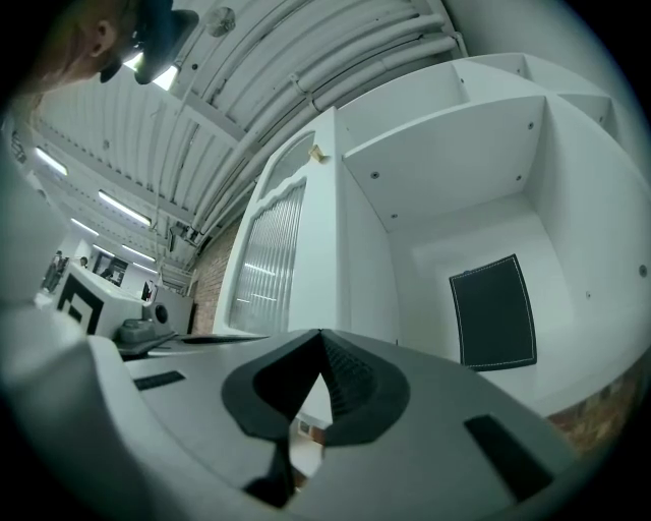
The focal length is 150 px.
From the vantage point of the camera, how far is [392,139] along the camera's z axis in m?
0.181

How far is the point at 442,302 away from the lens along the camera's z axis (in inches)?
9.81

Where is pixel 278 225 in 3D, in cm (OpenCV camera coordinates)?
(-8.1, -5.4, 25.4)

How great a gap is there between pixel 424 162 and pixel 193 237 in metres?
3.070

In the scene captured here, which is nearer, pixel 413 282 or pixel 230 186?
pixel 413 282

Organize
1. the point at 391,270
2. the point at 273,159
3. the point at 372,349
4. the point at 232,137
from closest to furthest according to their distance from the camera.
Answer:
the point at 372,349 < the point at 391,270 < the point at 273,159 < the point at 232,137

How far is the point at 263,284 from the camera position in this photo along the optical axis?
21.7cm

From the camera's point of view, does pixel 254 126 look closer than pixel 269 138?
Yes

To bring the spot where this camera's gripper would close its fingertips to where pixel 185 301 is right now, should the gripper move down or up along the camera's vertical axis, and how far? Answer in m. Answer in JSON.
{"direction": "down", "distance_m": 0.513}

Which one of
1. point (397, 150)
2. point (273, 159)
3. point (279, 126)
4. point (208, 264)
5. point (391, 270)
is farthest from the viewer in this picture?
point (208, 264)

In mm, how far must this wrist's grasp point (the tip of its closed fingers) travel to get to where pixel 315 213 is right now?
125

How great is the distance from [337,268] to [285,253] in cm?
10.7

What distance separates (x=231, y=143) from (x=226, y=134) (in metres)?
0.095

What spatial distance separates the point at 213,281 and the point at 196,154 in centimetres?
147.2

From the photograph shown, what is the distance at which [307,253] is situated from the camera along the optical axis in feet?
0.514

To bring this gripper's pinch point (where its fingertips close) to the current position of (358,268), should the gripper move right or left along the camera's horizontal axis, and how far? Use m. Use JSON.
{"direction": "right", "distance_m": 0.043}

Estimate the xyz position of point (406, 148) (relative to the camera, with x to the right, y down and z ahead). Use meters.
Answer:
(0.123, -0.165, 0.188)

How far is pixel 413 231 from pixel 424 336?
0.771 feet

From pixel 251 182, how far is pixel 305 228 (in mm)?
1438

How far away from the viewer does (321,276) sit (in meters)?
0.135

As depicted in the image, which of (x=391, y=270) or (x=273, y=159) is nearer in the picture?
(x=391, y=270)

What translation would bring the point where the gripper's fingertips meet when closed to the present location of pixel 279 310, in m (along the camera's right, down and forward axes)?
(-0.050, 0.013, 0.072)

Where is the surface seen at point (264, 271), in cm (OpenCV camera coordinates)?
(-9.3, 2.2, 22.8)

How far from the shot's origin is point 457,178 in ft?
0.705

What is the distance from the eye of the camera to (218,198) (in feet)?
5.046

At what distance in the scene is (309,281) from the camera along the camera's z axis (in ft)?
0.463

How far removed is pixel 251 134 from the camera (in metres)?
0.866
